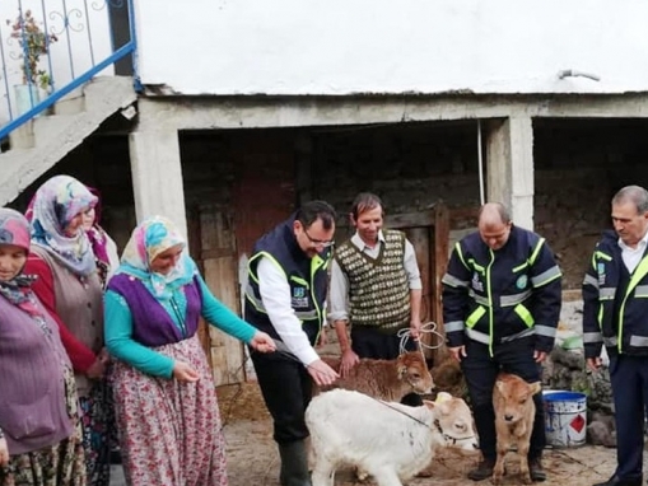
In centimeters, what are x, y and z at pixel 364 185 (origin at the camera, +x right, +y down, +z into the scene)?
(43, -62, 800)

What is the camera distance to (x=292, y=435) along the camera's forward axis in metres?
4.22

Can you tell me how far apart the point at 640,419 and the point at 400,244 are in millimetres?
1786

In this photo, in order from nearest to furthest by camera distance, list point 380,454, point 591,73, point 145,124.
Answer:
point 380,454 < point 145,124 < point 591,73

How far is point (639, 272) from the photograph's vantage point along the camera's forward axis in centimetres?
405

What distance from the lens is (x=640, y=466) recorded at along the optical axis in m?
4.42

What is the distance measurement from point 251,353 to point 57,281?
46.3 inches

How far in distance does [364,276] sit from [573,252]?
480 cm

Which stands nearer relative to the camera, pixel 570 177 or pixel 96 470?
pixel 96 470

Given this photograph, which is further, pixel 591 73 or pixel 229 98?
pixel 591 73

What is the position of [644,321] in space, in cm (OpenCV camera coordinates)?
(173, 42, 402)

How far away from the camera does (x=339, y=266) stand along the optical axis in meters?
4.87

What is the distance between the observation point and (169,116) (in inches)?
206

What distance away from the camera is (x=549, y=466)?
4.92 meters

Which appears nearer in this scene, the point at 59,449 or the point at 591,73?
the point at 59,449

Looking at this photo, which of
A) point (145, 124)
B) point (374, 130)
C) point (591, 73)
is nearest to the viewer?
point (145, 124)

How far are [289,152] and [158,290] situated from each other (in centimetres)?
430

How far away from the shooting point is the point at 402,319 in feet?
16.3

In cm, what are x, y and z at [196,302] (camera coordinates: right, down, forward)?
(-61, 28, 361)

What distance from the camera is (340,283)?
4.88 meters

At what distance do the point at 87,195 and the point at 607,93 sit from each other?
484 cm

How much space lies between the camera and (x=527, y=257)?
14.2ft

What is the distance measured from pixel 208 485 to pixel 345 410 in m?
0.80
